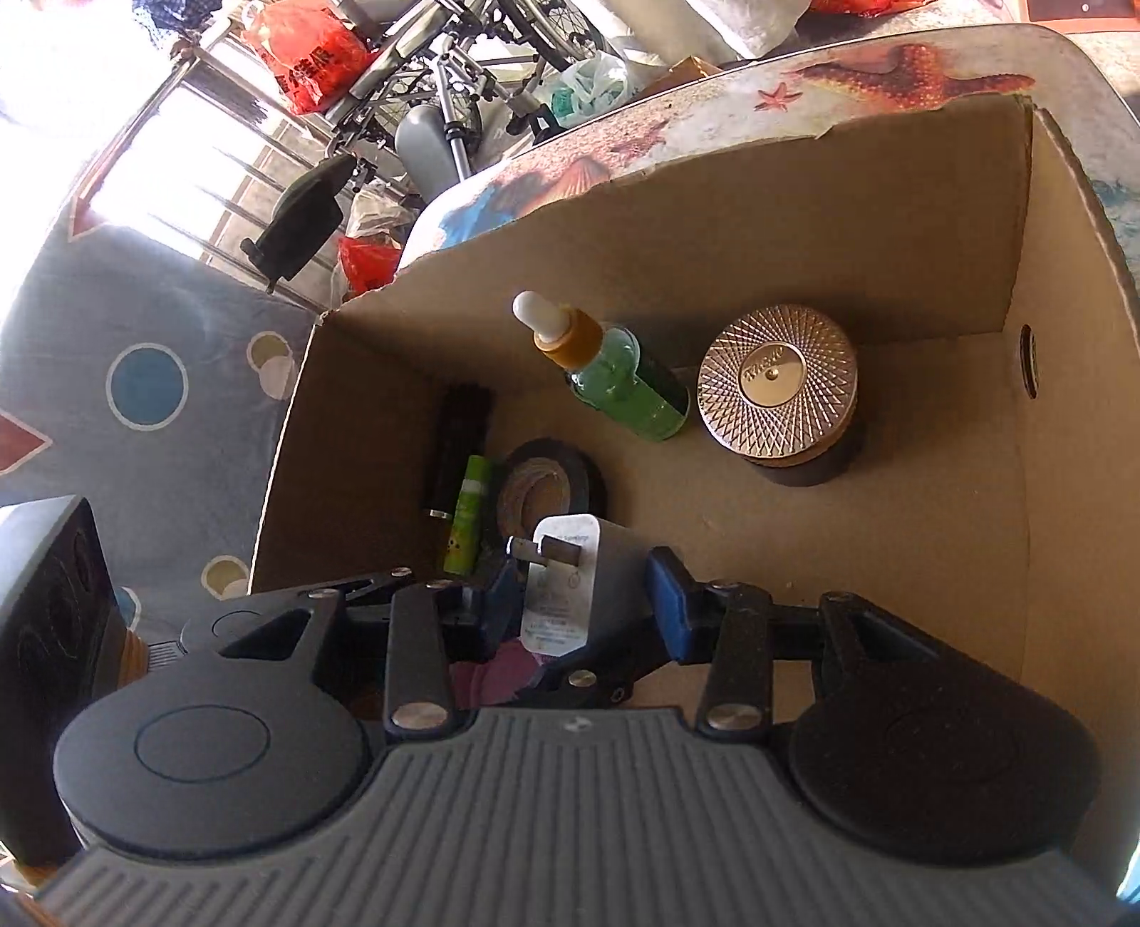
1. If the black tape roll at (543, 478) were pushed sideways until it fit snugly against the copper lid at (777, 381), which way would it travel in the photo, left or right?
right
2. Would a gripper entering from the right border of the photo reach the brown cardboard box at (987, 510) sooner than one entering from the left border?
yes
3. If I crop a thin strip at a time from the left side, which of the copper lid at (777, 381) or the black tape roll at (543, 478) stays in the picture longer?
the copper lid
